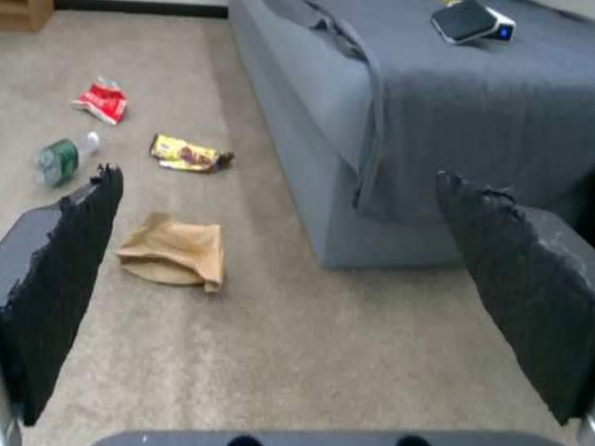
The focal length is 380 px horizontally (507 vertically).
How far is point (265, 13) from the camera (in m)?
0.997
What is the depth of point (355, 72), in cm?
55.9
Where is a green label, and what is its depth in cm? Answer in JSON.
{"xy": [62, 159], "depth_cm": 79.3}
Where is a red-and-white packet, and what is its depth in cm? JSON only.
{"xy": [102, 100], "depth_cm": 109.8}
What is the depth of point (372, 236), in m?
0.693
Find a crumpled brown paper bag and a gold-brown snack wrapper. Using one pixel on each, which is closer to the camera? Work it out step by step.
Crumpled brown paper bag: at (172, 251), depth ≈ 64.8 cm
Gold-brown snack wrapper: at (188, 154), depth ≈ 93.1 cm
Comparison: 64.8 < 93.1
Closer to the camera: crumpled brown paper bag
